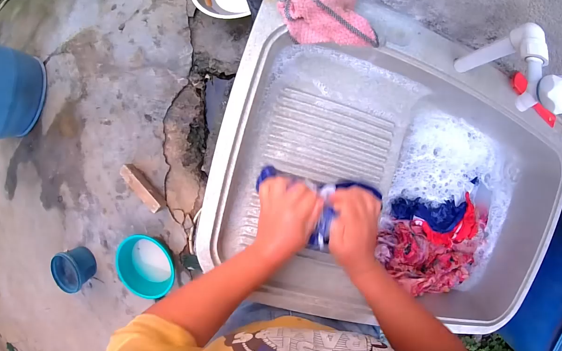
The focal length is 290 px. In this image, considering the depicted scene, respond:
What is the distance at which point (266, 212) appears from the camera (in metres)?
0.46

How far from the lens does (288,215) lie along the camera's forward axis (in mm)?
432

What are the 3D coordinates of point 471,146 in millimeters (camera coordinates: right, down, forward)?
(474, -81, 605)

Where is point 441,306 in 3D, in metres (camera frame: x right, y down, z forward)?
(0.431, 0.349, 0.629)

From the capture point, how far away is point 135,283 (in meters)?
1.24

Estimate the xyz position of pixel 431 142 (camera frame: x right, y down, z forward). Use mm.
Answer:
(351, -83, 609)

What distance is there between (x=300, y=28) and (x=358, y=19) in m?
0.09

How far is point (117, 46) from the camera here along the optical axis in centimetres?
124.0

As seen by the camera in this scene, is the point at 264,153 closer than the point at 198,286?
No

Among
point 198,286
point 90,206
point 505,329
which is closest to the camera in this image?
point 198,286

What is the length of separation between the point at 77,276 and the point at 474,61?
1.72 metres

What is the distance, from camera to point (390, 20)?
1.366 feet

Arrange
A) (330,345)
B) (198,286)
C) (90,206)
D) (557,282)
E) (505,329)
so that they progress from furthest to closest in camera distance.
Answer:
(90,206), (505,329), (557,282), (198,286), (330,345)

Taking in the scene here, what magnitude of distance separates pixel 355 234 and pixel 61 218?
1.67 m

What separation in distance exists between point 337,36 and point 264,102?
0.17 m

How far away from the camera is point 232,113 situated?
1.452 feet

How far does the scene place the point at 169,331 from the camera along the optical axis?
0.30 m

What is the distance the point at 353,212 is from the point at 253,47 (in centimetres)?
30.3

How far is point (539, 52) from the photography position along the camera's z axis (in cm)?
20.4

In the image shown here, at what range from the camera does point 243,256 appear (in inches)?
17.13

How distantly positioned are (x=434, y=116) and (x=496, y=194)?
288mm

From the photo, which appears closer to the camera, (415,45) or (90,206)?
(415,45)
